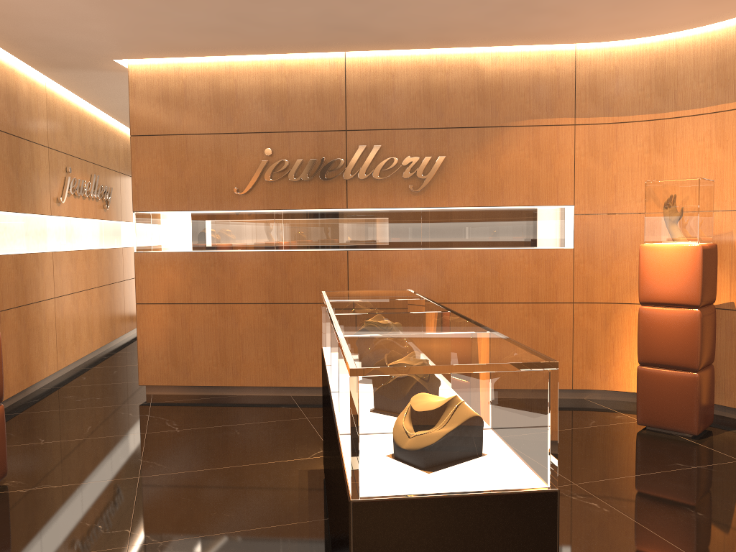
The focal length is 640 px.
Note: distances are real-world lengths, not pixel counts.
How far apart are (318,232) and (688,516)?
3.90m

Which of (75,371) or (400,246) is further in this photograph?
(75,371)

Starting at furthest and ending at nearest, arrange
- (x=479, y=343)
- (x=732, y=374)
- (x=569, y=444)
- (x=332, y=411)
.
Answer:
1. (x=732, y=374)
2. (x=569, y=444)
3. (x=332, y=411)
4. (x=479, y=343)

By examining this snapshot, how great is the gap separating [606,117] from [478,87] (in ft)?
3.96

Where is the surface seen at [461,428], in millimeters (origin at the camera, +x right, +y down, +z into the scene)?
(266, 430, 1804)

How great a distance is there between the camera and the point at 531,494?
1.83 meters

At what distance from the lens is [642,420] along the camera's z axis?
513cm

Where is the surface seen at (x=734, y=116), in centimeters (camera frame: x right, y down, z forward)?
(303, -132, 527)

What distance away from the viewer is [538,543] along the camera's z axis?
6.04ft

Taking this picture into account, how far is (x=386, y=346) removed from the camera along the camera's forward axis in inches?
82.4

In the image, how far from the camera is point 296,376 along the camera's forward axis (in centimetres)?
630

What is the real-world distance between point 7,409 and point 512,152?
5324 millimetres

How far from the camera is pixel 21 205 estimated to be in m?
6.32

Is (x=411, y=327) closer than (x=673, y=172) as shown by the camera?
Yes

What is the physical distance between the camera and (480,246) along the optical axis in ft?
19.9

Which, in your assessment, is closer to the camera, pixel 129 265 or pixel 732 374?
pixel 732 374

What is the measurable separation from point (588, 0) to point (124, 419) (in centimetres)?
509

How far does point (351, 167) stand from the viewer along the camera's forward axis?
19.9ft

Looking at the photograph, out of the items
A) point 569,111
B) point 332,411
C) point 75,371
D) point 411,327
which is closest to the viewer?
point 411,327

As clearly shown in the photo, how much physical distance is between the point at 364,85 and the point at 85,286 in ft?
15.0

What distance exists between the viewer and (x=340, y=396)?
7.34 ft

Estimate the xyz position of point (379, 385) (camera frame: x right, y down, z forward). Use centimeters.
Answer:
(3, 30, 177)

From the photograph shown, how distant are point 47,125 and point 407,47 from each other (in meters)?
4.07
